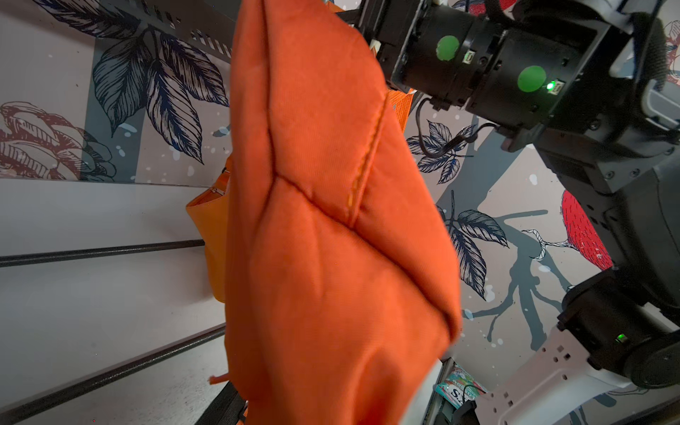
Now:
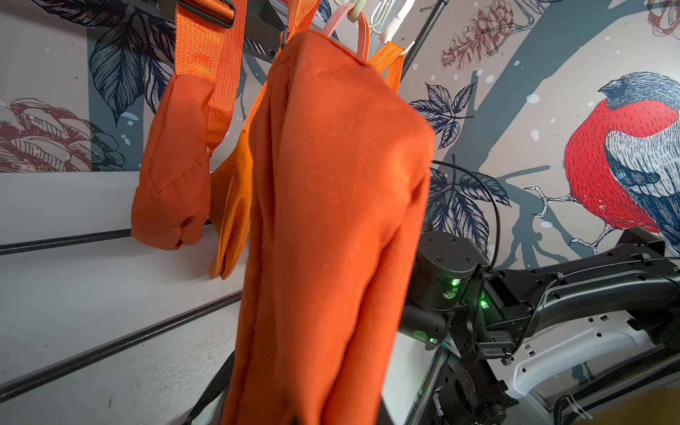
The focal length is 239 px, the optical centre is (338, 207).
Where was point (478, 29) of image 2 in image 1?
hidden
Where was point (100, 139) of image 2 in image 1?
[93, 149]
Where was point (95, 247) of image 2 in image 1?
[70, 266]
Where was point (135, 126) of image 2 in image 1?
[132, 138]
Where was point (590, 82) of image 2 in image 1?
hidden
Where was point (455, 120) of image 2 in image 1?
[455, 158]
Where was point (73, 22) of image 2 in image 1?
[82, 31]
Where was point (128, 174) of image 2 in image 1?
[122, 187]
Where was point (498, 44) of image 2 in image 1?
hidden
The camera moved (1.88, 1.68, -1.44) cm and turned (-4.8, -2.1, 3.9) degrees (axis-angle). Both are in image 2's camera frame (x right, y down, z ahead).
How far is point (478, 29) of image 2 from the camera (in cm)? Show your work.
Match in image 1: hidden, so can't triangulate
Depth ~ 59.2 cm
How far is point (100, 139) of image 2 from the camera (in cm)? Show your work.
Match in image 1: (93, 149)
Lens distortion: small
Without the rotation = (93, 149) rotated by (4.8, 2.1, -3.9) degrees = (102, 146)
Parallax in y = 146 - 139 = 7 px, too small to triangulate
Depth ~ 49.6 cm
